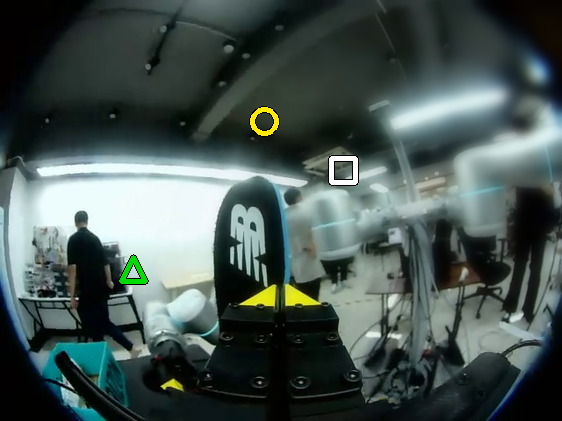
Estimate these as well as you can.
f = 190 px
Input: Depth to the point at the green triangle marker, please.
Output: 2.01m.
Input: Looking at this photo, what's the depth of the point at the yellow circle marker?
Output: 3.11m.
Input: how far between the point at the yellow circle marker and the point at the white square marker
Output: 2.56m.
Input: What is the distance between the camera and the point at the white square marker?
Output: 4.69m.
